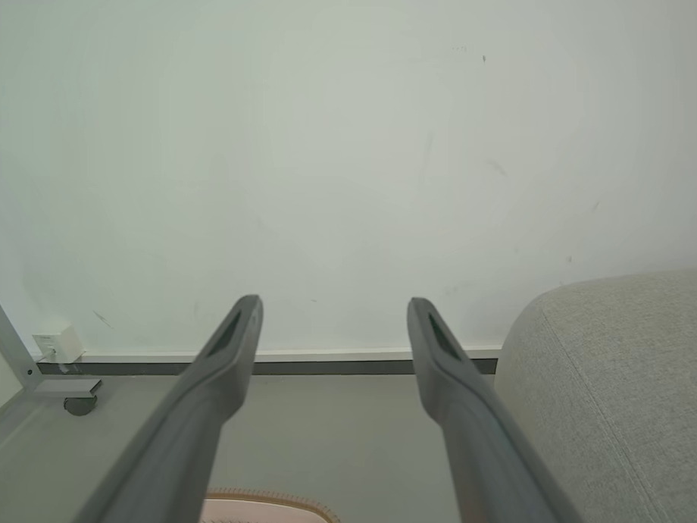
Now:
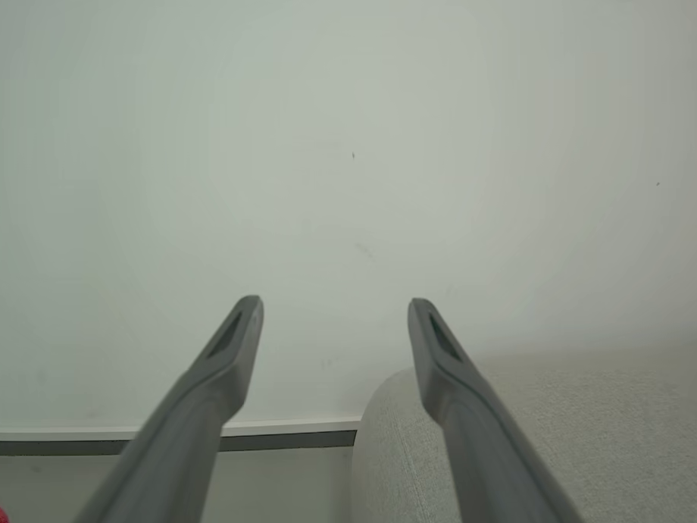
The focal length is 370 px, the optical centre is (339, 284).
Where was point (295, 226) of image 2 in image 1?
[421, 145]
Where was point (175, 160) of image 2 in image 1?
[298, 89]
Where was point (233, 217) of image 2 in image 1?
[357, 143]
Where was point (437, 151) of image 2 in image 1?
[590, 36]
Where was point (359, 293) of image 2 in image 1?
[491, 214]
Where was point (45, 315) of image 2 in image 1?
[195, 253]
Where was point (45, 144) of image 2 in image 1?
[181, 90]
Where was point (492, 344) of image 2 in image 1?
[649, 266]
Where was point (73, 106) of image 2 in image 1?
[201, 48]
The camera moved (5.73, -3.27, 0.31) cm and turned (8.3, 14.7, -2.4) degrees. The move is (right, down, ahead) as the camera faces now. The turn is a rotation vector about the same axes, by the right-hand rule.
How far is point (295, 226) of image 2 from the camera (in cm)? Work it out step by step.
Same point in image 1: (421, 145)
Lens distortion: small
Corrected for the turn = (421, 145) rotated by (-8.3, -14.7, 2.4) degrees = (328, 207)
Parallax in x = 328 − 295 = 33 px
Pixels from centre = 328 − 339 = -11 px
Depth = (focal length × move right − pixels from centre × move ahead) ÷ parallax = (370 × 5.73 − (-11) × 0.31) ÷ 33 = (2120.1 − (-3.41)) ÷ 33 = 2123.51 ÷ 33 = 64.3 cm
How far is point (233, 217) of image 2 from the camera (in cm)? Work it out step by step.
Same point in image 1: (357, 143)
Lens distortion: small
Corrected for the turn = (357, 143) rotated by (-8.3, -14.7, 2.4) degrees = (267, 199)
Parallax in x = 267 − 233 = 34 px
Pixels from centre = 267 − 339 = -72 px
Depth = (focal length × move right − pixels from centre × move ahead) ÷ parallax = (370 × 5.73 − (-72) × 0.31) ÷ 34 = (2120.1 − (-22.32)) ÷ 34 = 2142.42 ÷ 34 = 63.0 cm
